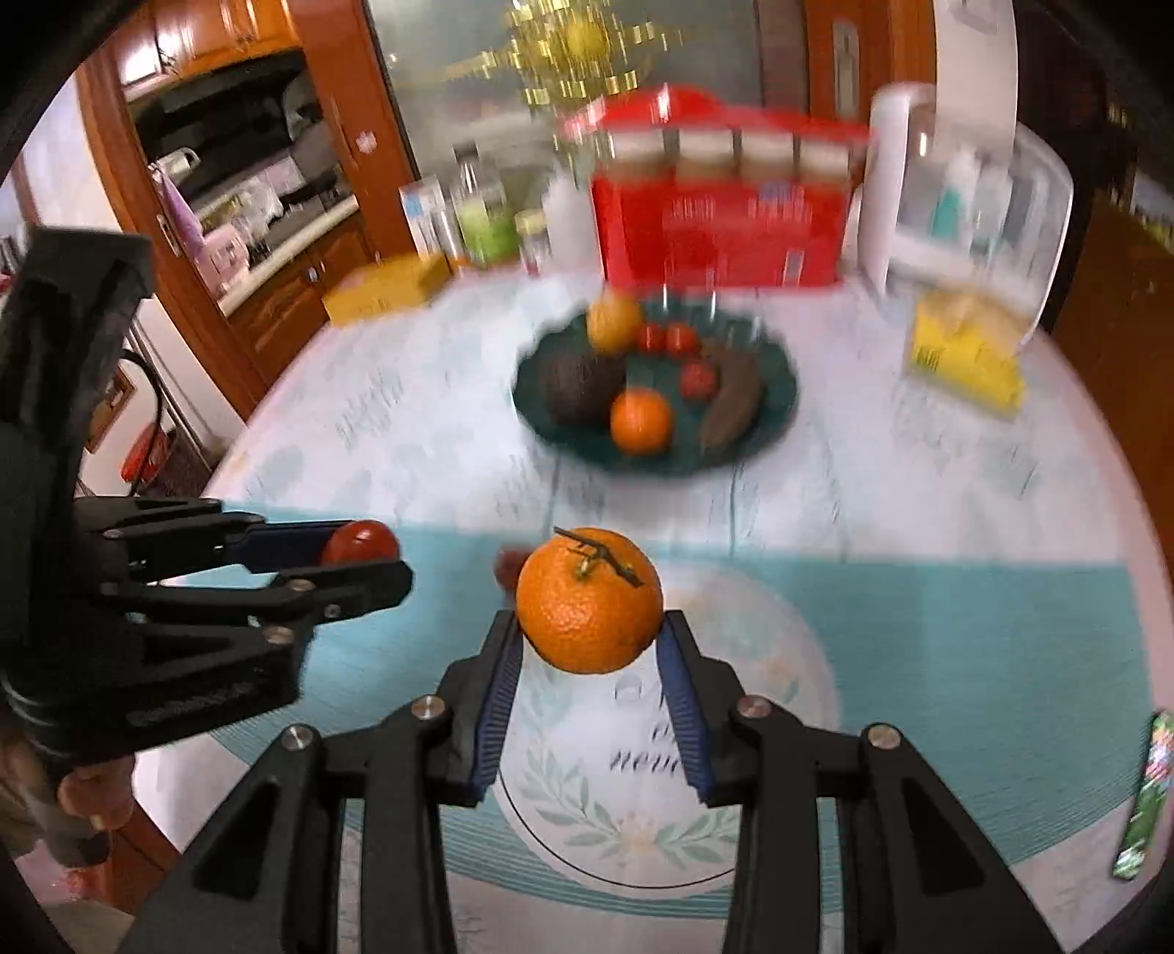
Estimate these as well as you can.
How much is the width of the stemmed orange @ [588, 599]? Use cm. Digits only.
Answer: 4.0
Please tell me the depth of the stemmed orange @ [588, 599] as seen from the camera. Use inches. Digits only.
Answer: 4.4
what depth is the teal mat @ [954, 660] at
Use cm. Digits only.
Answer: 20.4
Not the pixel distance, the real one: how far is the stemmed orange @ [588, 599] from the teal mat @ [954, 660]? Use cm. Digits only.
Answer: 26.4
